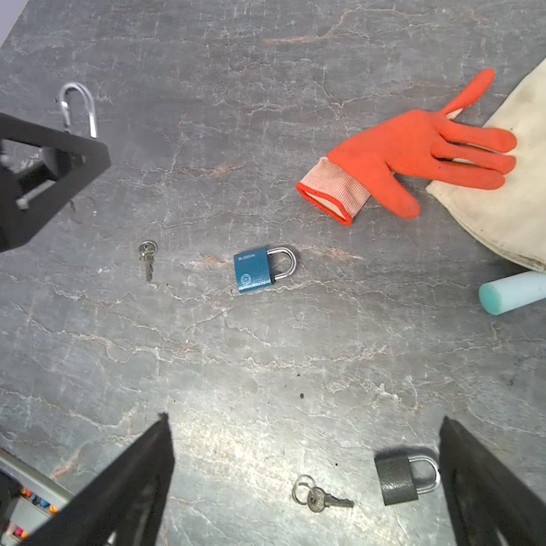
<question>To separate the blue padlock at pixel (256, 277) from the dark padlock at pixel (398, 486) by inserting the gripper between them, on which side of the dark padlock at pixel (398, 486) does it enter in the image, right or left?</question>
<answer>left</answer>
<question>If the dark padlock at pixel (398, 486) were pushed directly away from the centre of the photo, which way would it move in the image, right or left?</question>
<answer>right</answer>
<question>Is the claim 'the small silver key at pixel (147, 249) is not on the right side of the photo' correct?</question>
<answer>yes</answer>
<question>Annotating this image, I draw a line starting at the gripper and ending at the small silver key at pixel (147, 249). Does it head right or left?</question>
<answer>left</answer>
